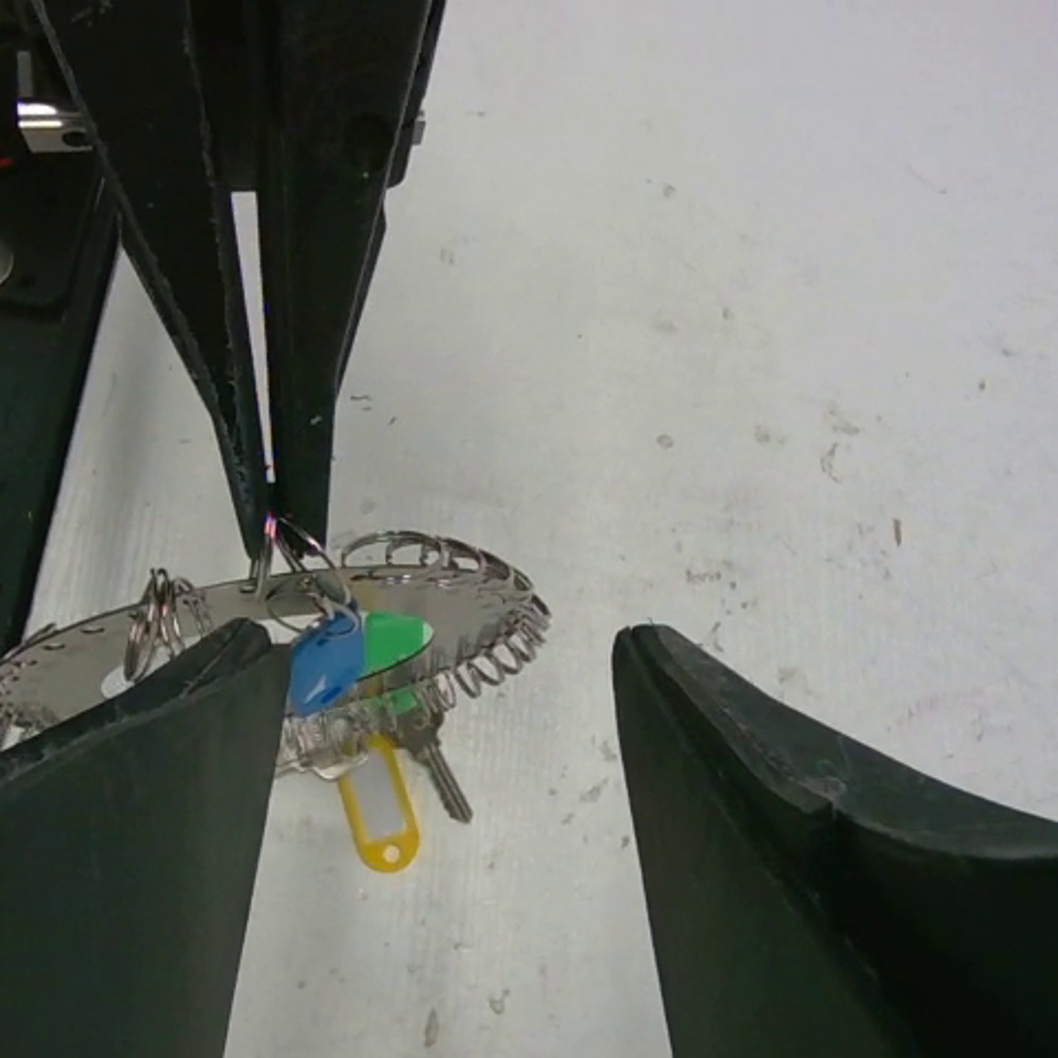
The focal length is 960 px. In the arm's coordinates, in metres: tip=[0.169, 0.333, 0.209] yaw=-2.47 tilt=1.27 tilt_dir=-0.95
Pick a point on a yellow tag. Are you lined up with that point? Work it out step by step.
Yellow tag: at (378, 803)
Going straight down, the gripper lands at: (357, 803)
Offset right in the picture ≈ 0.007 m
Offset up in the picture ≈ -0.001 m
Picture right, in the arm's axes = (cos(yaw), sin(yaw)) = (cos(-2.47), sin(-2.47)) = (-0.783, -0.622)
Picture up, in the arm's axes = (-sin(yaw), cos(yaw)) = (0.622, -0.783)
Move = offset right × picture right + offset up × picture up = 0.007 × (-0.783, -0.622) + (-0.001) × (0.622, -0.783) = (-0.006, -0.004) m
New position = tip + move = (0.169, 0.333) + (-0.006, -0.004) = (0.163, 0.329) m
Length of the move = √((-0.006)² + (-0.004)²) = 0.007 m
Lined up (within 0.02 m)? 0.007 < 0.02, so yes
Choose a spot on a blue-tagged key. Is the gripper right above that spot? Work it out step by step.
Blue-tagged key: at (331, 649)
Going straight down, the gripper lands at: (357, 803)
Offset right in the picture ≈ -0.016 m
Offset up in the picture ≈ 0.017 m
Picture right, in the arm's axes = (cos(yaw), sin(yaw)) = (cos(-2.47), sin(-2.47)) = (-0.783, -0.622)
Picture up, in the arm's axes = (-sin(yaw), cos(yaw)) = (0.622, -0.783)
Move = offset right × picture right + offset up × picture up = -0.016 × (-0.783, -0.622) + 0.017 × (0.622, -0.783) = (0.023, -0.003) m
New position = tip + move = (0.169, 0.333) + (0.023, -0.003) = (0.192, 0.330) m
Length of the move = √(0.023² + (-0.003)²) = 0.023 m
Lined up (within 0.02 m)? 0.023 ≥ 0.02, so no
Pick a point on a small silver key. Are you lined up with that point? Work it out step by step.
Small silver key: at (415, 726)
Going straight down, the gripper lands at: (357, 803)
Offset right in the picture ≈ 0.019 m
Offset up in the picture ≈ 0.026 m
Picture right, in the arm's axes = (cos(yaw), sin(yaw)) = (cos(-2.47), sin(-2.47)) = (-0.783, -0.622)
Picture up, in the arm's axes = (-sin(yaw), cos(yaw)) = (0.622, -0.783)
Move = offset right × picture right + offset up × picture up = 0.019 × (-0.783, -0.622) + 0.026 × (0.622, -0.783) = (0.001, -0.032) m
New position = tip + move = (0.169, 0.333) + (0.001, -0.032) = (0.170, 0.301) m
Length of the move = √(0.001² + (-0.032)²) = 0.032 m
Lined up (within 0.02 m)? 0.032 ≥ 0.02, so no
